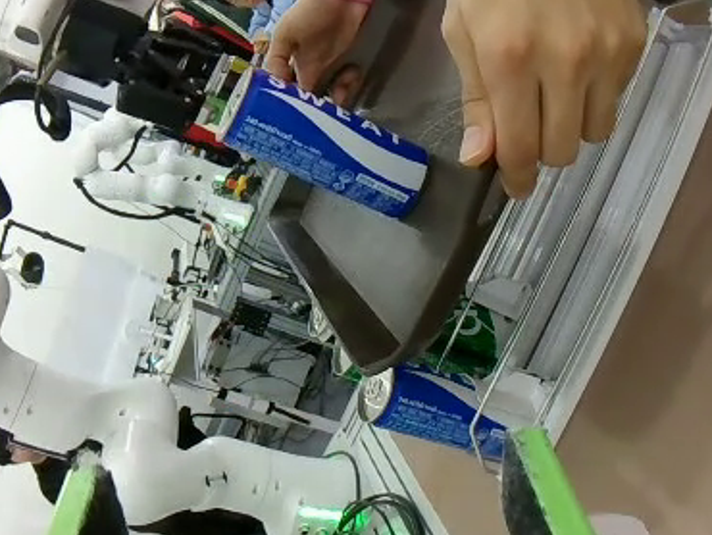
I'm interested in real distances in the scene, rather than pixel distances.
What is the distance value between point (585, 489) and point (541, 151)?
251 millimetres

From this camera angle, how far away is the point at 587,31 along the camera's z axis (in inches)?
11.54

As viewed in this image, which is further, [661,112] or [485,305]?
[485,305]

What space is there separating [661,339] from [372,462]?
70.6 cm

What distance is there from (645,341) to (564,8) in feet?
0.827

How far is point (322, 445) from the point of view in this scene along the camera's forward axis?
330.9 cm

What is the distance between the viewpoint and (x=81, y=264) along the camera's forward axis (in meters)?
3.035

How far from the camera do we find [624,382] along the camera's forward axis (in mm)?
455

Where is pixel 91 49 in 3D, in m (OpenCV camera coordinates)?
(-0.219, -0.181, 0.529)

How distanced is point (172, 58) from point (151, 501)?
0.609 meters

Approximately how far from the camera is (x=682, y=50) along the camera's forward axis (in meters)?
0.495

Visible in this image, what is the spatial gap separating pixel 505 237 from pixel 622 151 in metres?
0.154

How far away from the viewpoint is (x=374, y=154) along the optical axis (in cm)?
43.2

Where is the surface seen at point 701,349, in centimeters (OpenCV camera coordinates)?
(21.8, 5.1, 40.0)

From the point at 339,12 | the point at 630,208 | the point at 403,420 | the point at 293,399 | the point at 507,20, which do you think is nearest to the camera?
the point at 507,20

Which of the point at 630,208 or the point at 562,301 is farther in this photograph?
the point at 562,301

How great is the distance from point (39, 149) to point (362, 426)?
342.5 centimetres

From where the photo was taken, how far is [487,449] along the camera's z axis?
0.489 metres

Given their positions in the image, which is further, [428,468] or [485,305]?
[428,468]

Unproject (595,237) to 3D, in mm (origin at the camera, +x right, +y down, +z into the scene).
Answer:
(189, -24, 528)

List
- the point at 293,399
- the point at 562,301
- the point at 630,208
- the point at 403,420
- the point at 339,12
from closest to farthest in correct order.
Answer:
the point at 403,420
the point at 630,208
the point at 562,301
the point at 339,12
the point at 293,399

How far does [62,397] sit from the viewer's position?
2.960 ft

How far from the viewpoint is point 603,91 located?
12.34 inches
